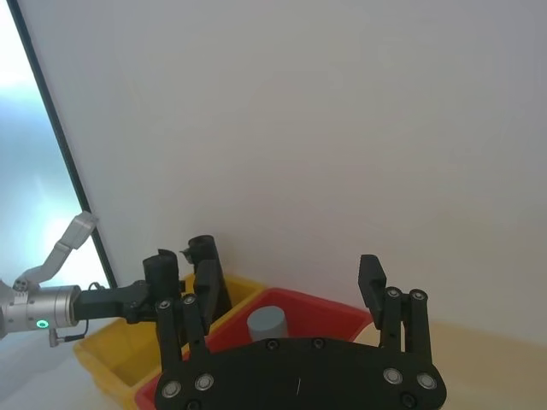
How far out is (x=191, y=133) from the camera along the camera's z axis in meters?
0.538

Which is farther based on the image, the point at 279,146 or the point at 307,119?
the point at 279,146

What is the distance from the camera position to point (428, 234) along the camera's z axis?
1.140ft

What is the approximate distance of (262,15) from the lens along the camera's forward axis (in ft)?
1.274

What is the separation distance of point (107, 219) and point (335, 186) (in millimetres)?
689

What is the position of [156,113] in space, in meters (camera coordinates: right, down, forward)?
(-0.204, -0.158, 0.578)

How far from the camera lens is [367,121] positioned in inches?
13.78

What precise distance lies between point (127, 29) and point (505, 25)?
541 millimetres

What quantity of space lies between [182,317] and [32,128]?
0.939 m

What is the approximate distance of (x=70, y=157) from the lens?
0.865 meters

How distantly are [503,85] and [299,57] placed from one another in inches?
8.03

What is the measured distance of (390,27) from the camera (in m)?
0.307

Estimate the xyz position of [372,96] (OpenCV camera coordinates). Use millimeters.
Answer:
(98, -110, 338)

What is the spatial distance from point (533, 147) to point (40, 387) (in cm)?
69.1

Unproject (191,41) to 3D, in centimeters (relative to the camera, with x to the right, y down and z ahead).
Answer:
(-11.9, -23.2, 47.3)

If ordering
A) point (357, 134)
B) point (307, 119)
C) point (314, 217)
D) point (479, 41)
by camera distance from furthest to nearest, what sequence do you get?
point (314, 217), point (307, 119), point (357, 134), point (479, 41)

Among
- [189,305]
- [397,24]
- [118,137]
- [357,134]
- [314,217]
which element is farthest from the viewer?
[118,137]

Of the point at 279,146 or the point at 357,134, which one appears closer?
the point at 357,134

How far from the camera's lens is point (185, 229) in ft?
2.106

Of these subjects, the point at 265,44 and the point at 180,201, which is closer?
the point at 265,44

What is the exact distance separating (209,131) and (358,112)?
244 millimetres

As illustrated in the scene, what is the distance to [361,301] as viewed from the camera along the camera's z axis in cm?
43.2

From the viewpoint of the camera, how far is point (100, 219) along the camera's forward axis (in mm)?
898
